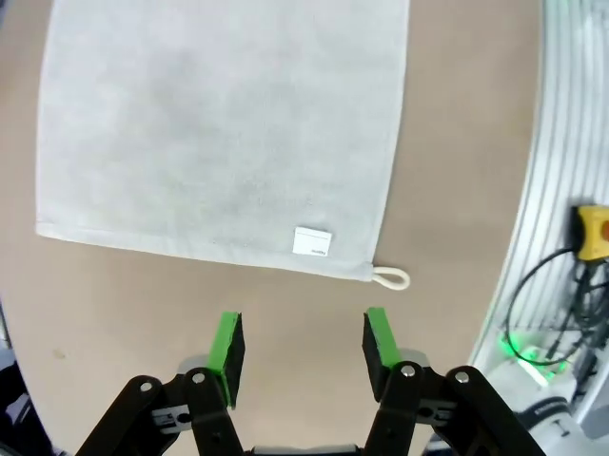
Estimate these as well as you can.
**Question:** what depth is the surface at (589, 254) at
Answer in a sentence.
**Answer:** It's roughly 391 mm from the lens.

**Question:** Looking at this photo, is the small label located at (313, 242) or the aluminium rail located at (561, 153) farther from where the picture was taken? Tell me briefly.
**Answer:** The aluminium rail, I'd say.

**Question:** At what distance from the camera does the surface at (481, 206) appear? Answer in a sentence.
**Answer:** I'd say 292 mm.

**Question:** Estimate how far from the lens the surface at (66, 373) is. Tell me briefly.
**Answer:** Somewhere near 361 mm.

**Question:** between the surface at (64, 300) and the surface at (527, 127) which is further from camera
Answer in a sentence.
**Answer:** The farther one is the surface at (64, 300).

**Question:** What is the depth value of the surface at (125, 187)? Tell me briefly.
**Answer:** Depth: 291 mm.

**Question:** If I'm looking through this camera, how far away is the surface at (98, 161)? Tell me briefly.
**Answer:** Roughly 284 mm from the viewpoint.

